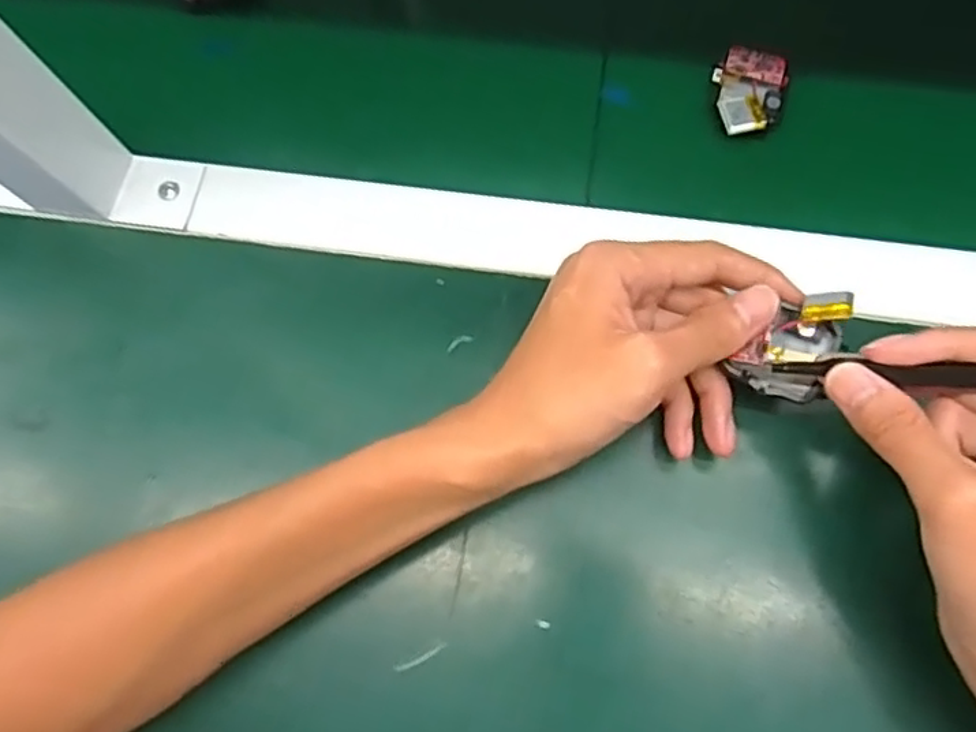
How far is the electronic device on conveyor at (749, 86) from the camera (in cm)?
40.2
